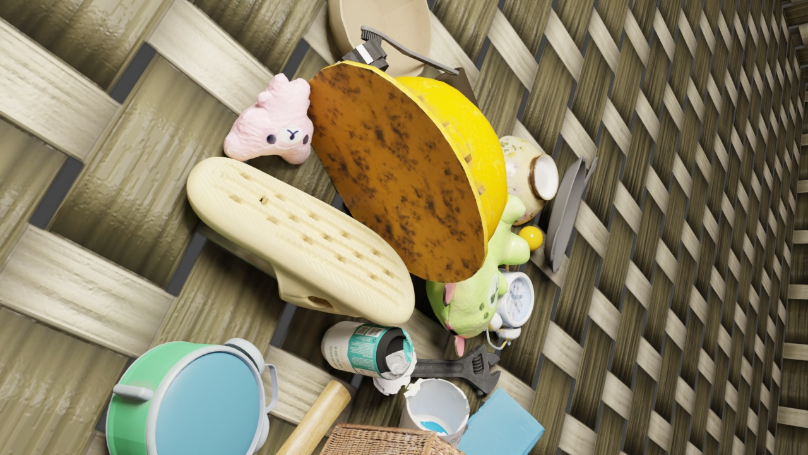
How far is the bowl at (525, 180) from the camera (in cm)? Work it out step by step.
Edges: (511, 135), (526, 222)
Real size across the line of sight: about 13.9 cm
Size in pixels = sqrt((526 - 511)^2 + (222 - 135)^2) = 88 px
Focal length: about 580 px
Depth = focal length * real size / size in pixels = 580 * 13.9 / 88 = 91.6 cm
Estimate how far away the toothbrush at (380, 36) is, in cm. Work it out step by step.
Edges: (360, 30), (459, 72)
Real size across the line of sight: about 12.8 cm
Size in pixels = sqrt((459 - 360)^2 + (72 - 30)^2) = 108 px
Depth = focal length * real size / size in pixels = 580 * 12.8 / 108 = 68.7 cm
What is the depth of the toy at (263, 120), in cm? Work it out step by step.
Edges: (283, 73), (283, 159)
Real size across the line of sight: about 8.5 cm
Size in pixels = 159 - 73 = 86 px
Depth = focal length * real size / size in pixels = 580 * 8.5 / 86 = 57.3 cm
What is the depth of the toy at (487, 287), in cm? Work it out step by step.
Edges: (525, 206), (430, 305)
Real size across the line of sight: about 18.3 cm
Size in pixels = sqrt((525 - 430)^2 + (305 - 206)^2) = 137 px
Depth = focal length * real size / size in pixels = 580 * 18.3 / 137 = 77.5 cm
